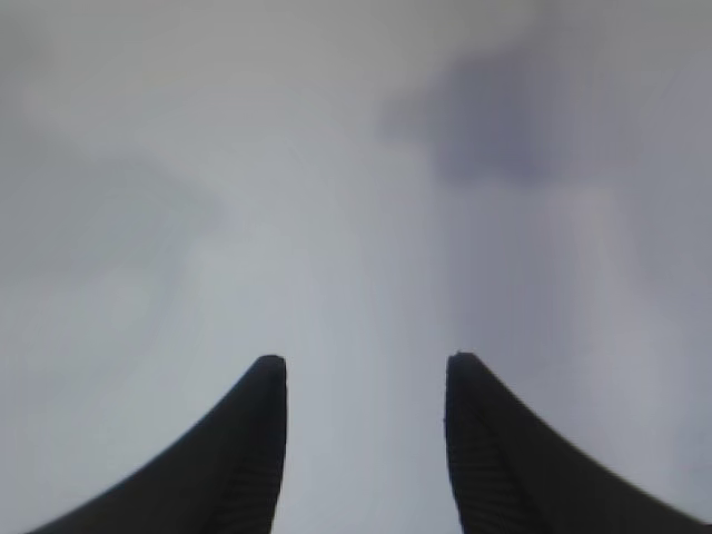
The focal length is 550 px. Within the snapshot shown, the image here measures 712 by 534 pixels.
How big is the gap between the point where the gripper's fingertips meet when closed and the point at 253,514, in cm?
3.8

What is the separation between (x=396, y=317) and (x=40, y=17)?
0.257 m

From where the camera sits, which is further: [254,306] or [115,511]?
[254,306]

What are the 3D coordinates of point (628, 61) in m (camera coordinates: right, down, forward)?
(0.149, -0.103, 0.304)

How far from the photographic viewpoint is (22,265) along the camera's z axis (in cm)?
30.5

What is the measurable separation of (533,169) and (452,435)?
0.224 m

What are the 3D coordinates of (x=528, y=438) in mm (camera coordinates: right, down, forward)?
(26, 29, 83)

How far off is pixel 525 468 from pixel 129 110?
11.52 inches

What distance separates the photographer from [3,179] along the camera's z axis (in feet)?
1.000

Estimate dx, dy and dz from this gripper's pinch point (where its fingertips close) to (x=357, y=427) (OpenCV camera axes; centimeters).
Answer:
(-0.2, 6.8, 18.6)

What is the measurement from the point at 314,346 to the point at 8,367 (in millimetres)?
170

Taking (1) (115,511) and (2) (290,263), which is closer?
(1) (115,511)

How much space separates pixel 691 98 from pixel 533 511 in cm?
31.1

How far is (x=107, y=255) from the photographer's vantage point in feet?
1.001

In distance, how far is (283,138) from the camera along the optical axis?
0.304 metres

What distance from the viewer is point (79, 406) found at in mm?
307

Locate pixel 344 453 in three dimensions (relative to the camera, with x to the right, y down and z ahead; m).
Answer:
(-0.007, 0.114, 0.306)

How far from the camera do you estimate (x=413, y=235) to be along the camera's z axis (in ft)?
0.999

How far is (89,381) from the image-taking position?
12.06 inches

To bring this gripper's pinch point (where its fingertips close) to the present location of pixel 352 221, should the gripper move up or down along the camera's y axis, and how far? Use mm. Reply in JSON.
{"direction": "up", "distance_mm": 47}

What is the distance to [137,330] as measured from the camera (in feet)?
1.003

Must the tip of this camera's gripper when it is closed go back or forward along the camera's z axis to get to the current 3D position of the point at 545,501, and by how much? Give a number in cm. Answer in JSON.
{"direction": "back", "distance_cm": 5.3}

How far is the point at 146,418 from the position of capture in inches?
12.07

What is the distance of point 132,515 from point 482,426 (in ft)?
0.175
